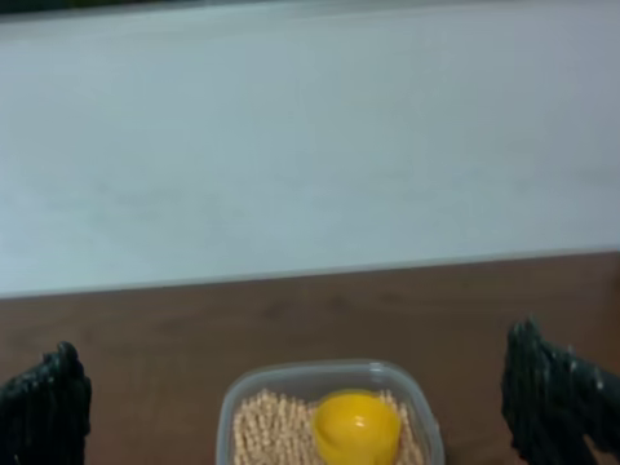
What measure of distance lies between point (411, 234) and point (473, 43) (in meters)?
0.27

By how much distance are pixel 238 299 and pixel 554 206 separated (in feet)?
1.61

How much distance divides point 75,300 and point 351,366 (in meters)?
0.46

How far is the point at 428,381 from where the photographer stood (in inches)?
17.43

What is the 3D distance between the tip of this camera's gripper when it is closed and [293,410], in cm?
28.6

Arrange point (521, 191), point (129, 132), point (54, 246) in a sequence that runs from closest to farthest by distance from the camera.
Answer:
1. point (129, 132)
2. point (54, 246)
3. point (521, 191)

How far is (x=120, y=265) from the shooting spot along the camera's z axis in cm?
61.3

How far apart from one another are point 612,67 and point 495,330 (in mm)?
382

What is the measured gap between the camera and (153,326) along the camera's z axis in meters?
0.55

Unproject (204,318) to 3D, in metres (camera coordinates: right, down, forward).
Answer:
(-0.142, 0.116, 0.557)

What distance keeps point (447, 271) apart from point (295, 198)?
0.25 meters

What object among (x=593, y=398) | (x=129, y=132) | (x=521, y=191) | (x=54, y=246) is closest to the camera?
(x=593, y=398)

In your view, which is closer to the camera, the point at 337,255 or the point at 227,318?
the point at 227,318

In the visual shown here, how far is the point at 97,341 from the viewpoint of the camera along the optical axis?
519 millimetres

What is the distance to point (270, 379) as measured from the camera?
1.169 feet

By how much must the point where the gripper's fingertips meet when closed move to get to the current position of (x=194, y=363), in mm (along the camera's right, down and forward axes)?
(-127, 117, 382)

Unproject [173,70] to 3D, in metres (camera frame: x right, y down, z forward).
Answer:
(-0.171, -0.204, 0.513)

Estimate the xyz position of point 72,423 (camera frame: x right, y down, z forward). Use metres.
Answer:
(-0.052, 0.042, 0.088)

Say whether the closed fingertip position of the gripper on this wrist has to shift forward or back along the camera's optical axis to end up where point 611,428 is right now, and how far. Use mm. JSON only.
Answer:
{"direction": "back", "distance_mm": 30}

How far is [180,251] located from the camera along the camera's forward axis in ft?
2.01

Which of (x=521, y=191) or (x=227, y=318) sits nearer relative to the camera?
(x=227, y=318)

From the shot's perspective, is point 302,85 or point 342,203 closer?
point 302,85

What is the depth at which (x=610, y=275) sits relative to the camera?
61.3 cm

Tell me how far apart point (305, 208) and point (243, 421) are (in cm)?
33.7

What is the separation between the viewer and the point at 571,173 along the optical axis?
62.9 cm

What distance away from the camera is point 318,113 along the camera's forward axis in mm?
554

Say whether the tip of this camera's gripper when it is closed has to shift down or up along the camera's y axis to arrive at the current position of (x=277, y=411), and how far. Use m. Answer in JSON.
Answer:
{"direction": "down", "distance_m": 0.115}
